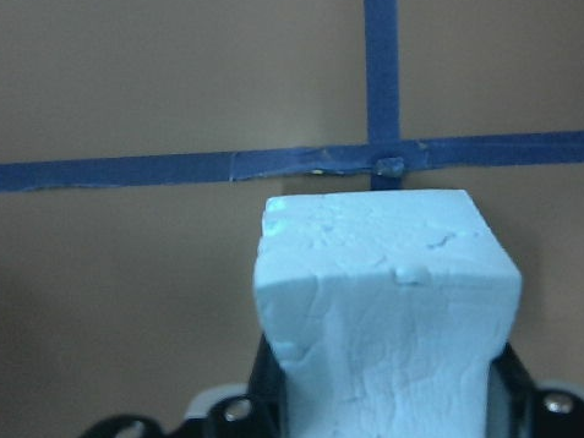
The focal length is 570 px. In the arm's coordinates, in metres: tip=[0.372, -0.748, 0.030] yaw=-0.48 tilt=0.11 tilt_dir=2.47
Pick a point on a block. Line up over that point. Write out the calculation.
Block: at (388, 289)
Where the gripper would land: (381, 356)
Offset right in the image ≈ 0.004 m
Offset up in the image ≈ 0.031 m
Image right, in the arm's axes = (cos(yaw), sin(yaw)) = (cos(-0.48), sin(-0.48)) = (0.887, -0.462)
Image up, in the arm's axes = (-sin(yaw), cos(yaw)) = (0.462, 0.887)
Move = offset right × image right + offset up × image up = 0.004 × (0.887, -0.462) + 0.031 × (0.462, 0.887) = (0.018, 0.026) m
Target = tip + move = (0.372, -0.748) + (0.018, 0.026) = (0.390, -0.722) m
Distance to move = √(0.018² + 0.026²) = 0.032 m
Lined up to begin with (within 0.02 m)? 0.032 ≥ 0.02, so no
